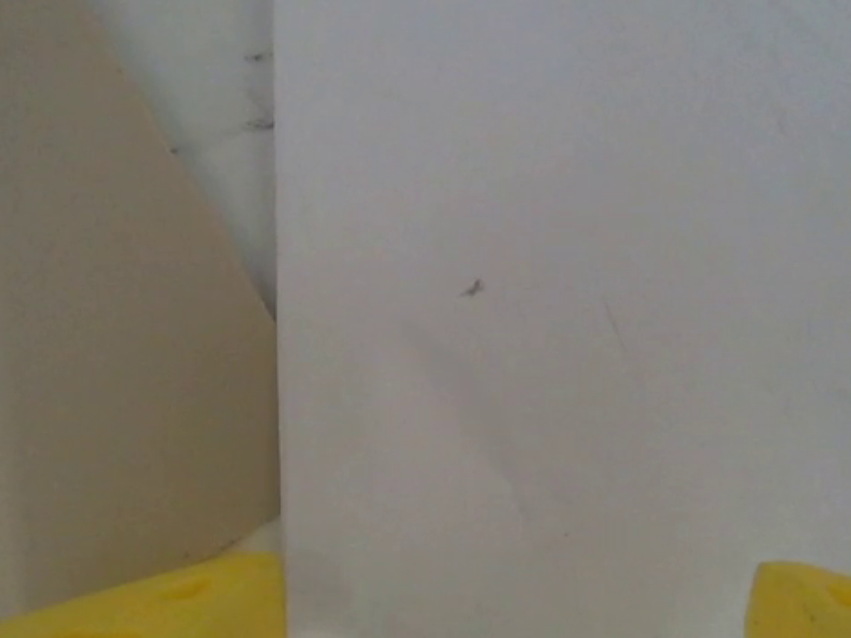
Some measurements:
Q1. Moving the folder located at (x=64, y=305) toward the files located at (x=661, y=305): is that a move to the left or to the right in this view?
A1. right

Q2. Which way in the image should the gripper move, vertically, to back off from the files located at (x=661, y=305)? Reply with up or down.
A2. down

